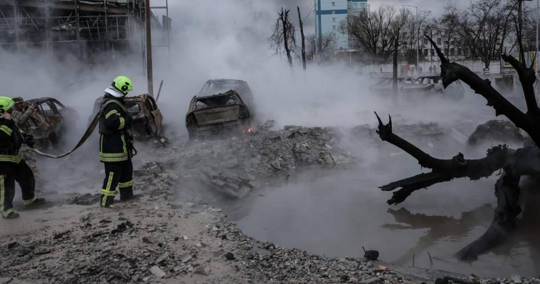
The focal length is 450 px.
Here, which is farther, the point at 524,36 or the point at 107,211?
the point at 524,36

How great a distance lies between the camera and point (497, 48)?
43.4m

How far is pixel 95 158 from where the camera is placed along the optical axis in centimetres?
1087

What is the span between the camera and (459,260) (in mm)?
5156

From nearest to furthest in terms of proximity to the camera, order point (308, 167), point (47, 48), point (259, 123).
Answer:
point (308, 167)
point (259, 123)
point (47, 48)

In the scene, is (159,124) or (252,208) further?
(159,124)

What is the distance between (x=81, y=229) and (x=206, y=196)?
2.41m

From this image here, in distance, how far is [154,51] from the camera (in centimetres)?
2849

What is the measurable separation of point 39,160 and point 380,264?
829 centimetres

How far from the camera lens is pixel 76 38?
25666mm

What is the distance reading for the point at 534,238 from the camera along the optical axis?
5704mm

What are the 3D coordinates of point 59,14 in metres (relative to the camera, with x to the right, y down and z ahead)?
(-12.06, -7.33, 26.14)

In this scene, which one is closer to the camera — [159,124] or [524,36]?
[159,124]

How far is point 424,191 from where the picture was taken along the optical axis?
25.4 feet

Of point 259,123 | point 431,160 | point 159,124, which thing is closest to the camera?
point 431,160

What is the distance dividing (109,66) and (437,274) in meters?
24.4

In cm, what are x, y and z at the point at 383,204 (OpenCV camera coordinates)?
(187, 102, 726)

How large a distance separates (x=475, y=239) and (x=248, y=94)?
417 inches

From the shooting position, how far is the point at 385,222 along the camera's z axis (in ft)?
21.5

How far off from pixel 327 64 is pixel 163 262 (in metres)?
24.7

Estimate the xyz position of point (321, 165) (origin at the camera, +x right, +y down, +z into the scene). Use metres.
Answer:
(1.19, 0.54, 10.10)

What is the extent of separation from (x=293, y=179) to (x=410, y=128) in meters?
5.36

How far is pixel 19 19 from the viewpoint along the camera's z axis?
2497 cm
